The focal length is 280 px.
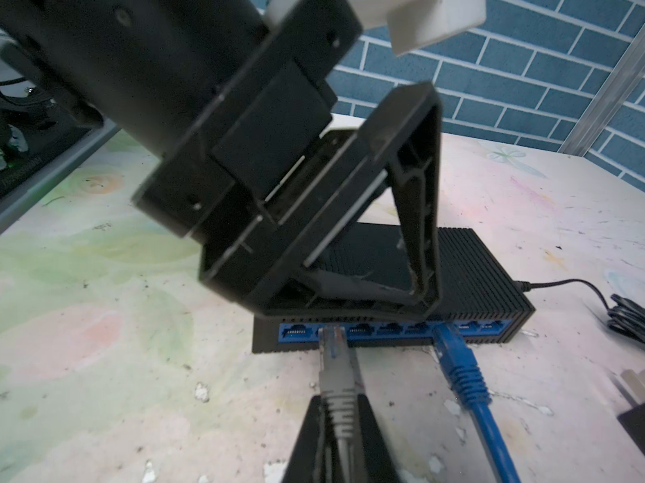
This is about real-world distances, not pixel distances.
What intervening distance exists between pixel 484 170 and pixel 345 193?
368 millimetres

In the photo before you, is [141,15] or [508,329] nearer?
[141,15]

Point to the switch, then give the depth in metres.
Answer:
[481, 266], 0.155 metres

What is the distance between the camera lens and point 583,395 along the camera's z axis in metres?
0.135

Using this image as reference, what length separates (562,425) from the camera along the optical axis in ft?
0.399

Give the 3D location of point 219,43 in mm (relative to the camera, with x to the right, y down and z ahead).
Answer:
(-27, -48, 76)

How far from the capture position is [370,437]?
7.0 centimetres

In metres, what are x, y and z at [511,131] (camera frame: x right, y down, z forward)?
(0.369, -0.200, 0.527)

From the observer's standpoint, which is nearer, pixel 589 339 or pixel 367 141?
pixel 367 141

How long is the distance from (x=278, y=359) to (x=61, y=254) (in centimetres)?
12.7

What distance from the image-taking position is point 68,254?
152mm

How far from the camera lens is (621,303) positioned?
0.575ft

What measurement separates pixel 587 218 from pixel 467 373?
31.9 centimetres

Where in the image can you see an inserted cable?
(459, 369)

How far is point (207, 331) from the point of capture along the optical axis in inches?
5.15

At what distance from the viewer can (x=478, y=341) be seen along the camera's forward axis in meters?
0.146

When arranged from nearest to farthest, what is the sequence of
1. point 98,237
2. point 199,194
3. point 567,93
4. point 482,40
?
point 199,194
point 98,237
point 482,40
point 567,93

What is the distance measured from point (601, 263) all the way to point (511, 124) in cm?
38.2

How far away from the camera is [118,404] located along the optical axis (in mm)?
105
